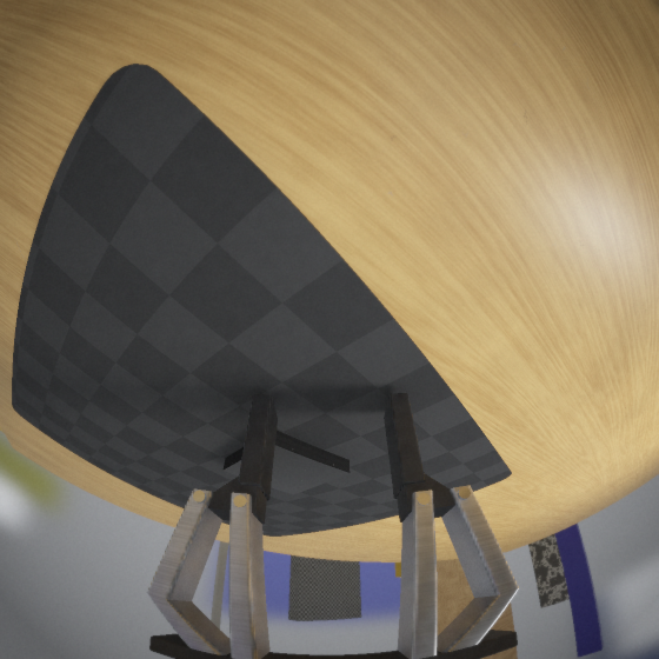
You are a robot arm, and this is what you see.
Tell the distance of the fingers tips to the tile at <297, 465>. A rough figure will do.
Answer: About 0.05 m straight-line.
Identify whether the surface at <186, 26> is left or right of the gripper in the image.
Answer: That's left.
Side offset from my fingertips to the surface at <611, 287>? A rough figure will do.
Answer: Maybe 0.12 m to the right.
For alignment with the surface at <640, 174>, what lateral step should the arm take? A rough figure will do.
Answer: 0.11 m to the right.
